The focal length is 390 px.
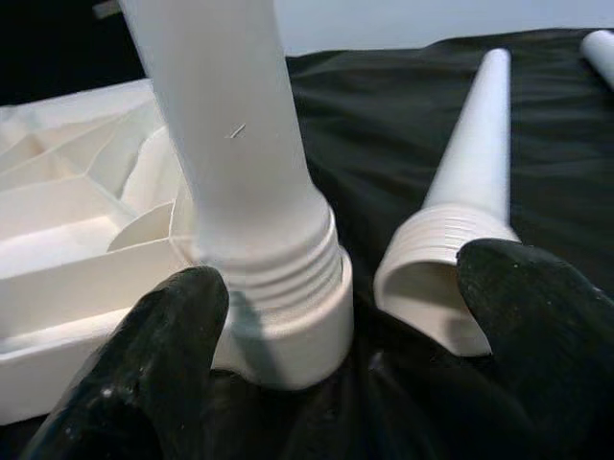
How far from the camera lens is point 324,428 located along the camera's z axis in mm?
134

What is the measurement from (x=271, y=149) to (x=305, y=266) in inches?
1.57

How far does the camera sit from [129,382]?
0.189 feet

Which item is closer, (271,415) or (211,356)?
(211,356)

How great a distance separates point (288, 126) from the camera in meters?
0.103

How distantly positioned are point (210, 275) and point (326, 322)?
5.5 cm

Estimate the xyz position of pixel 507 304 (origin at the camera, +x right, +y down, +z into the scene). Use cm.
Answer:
(4.1, 1.6, 7.9)

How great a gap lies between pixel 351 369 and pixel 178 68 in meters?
0.122

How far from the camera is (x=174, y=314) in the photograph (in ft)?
0.234

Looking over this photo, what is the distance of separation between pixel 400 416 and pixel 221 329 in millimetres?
79

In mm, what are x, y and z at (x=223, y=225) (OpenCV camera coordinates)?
(-24, 0, 113)

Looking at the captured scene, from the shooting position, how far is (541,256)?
0.258 ft

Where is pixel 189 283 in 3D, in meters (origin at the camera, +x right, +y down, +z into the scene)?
(-0.026, 0.012, 0.085)

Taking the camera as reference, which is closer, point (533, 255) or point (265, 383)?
point (533, 255)

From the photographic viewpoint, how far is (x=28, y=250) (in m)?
0.245

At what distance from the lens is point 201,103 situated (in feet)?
0.290

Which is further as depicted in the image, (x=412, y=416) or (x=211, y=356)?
(x=412, y=416)

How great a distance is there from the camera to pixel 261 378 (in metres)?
0.145

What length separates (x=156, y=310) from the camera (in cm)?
7.1

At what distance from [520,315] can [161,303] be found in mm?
69

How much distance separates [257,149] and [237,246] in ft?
0.102
